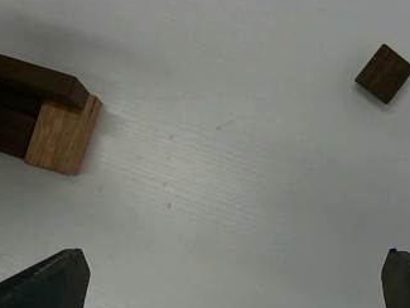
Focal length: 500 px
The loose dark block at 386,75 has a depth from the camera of 14 in.
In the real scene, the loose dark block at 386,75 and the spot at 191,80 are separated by 6 in, point to point.
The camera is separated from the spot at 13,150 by 14 in.
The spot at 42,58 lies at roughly 15 in from the camera.
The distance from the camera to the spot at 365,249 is 14 in.
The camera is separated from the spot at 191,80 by 15 in.
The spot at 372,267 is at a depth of 14 in.
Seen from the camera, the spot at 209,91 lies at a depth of 15 in.
